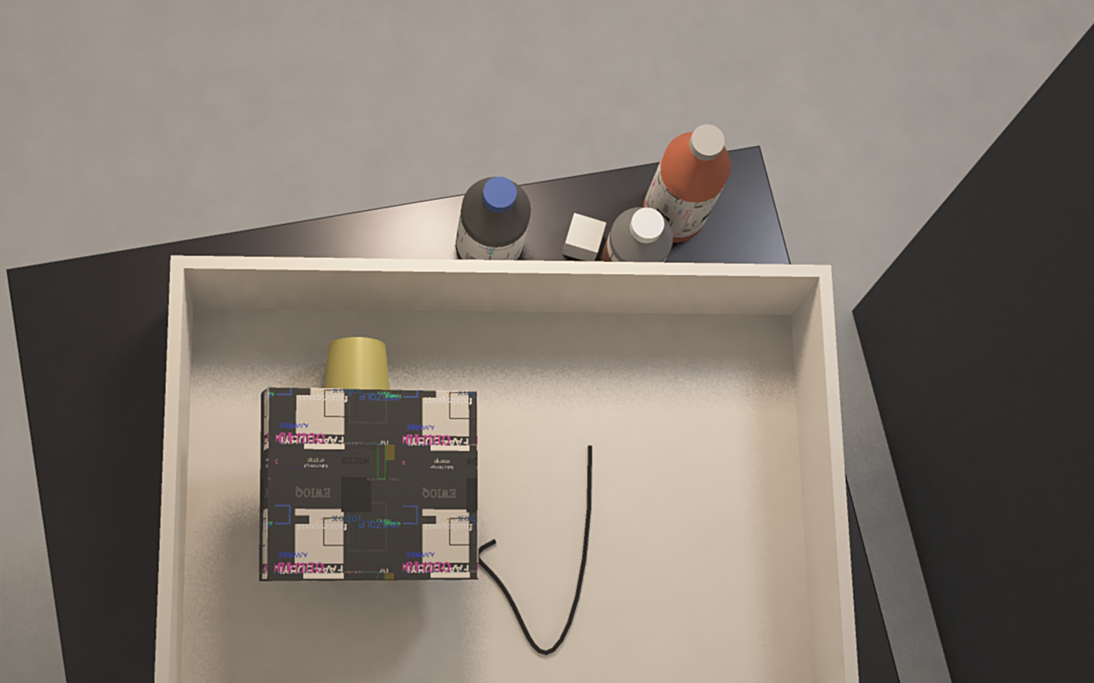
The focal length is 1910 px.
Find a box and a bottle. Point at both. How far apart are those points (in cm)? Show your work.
Box: at (367, 485), depth: about 165.5 cm
Bottle: at (638, 237), depth: about 175.5 cm
Offset in the image plane: about 32.6 cm
Depth offset = 175.5 - 165.5 = 10.0 cm
Distance = sqrt(offset in the image plane^2 + depth offset^2) = sqrt(32.6^2 + 10.0^2) = 34.1 cm
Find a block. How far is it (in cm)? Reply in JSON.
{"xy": [584, 238], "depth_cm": 183.7}
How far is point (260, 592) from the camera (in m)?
1.74
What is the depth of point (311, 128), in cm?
268.6
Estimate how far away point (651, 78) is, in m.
2.76
